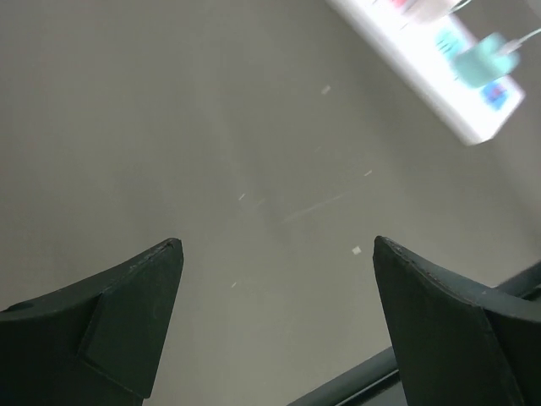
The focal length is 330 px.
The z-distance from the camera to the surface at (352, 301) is 0.373 m.
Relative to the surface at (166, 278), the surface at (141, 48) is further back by 0.211 m.
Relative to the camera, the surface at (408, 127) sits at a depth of 0.394 m.
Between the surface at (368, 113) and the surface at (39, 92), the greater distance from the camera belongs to the surface at (368, 113).
